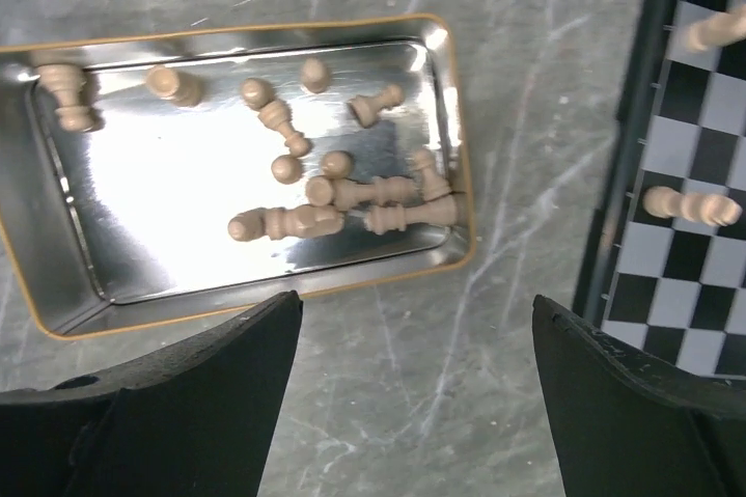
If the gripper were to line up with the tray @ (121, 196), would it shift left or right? It's left for the tray @ (121, 196).
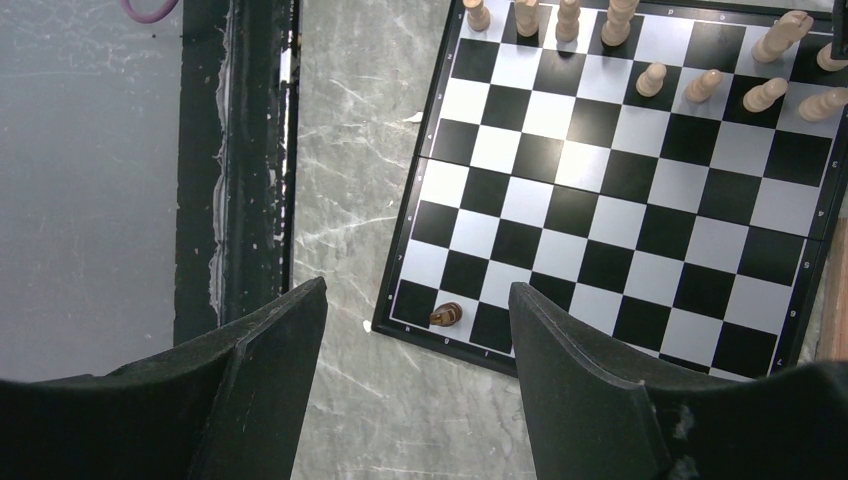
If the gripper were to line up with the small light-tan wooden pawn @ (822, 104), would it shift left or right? It's right for the small light-tan wooden pawn @ (822, 104).
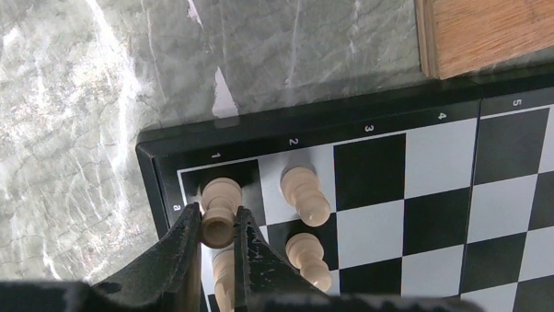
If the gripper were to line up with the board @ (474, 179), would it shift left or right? It's right for the board @ (474, 179).
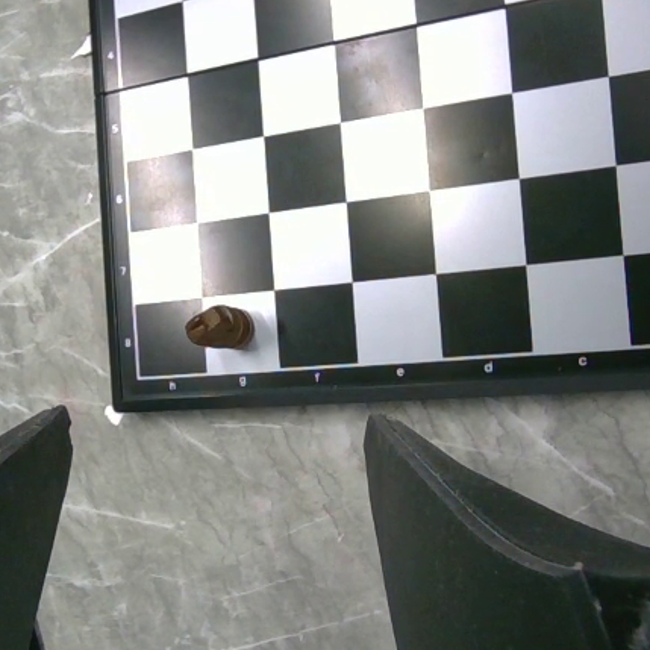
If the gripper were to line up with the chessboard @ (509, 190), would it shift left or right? It's right for the chessboard @ (509, 190).
